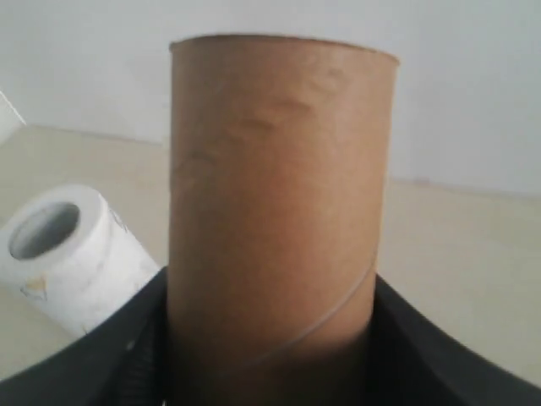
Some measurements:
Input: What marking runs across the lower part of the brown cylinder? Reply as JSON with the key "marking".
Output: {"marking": "diagonal seam line"}
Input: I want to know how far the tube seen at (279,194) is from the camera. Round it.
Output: 0.07 metres
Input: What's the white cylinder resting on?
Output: The white cylinder is resting on a beige surface.
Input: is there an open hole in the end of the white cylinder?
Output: Yes, there is.
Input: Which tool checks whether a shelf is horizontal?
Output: A spirit level
